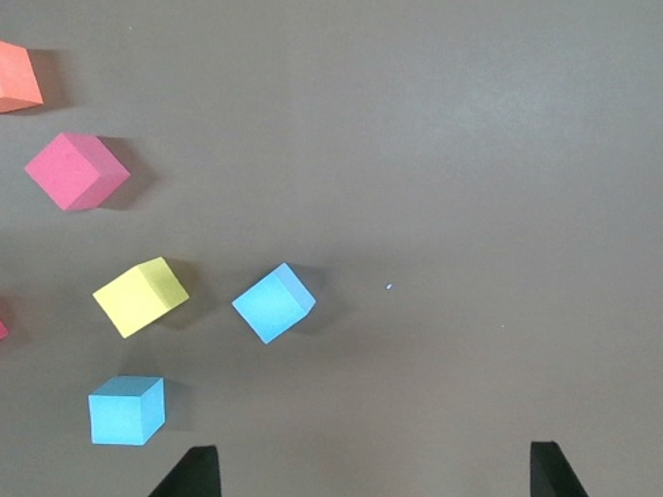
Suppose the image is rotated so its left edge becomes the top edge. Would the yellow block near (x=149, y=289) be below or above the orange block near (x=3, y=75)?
Below.
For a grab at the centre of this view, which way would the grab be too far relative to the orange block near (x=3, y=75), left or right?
Right.
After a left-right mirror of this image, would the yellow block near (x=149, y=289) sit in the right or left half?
Right.
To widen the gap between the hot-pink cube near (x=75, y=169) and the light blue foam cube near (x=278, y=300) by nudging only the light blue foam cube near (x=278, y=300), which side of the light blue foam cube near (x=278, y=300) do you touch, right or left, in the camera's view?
Left.
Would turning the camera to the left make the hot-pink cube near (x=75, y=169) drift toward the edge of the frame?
No.
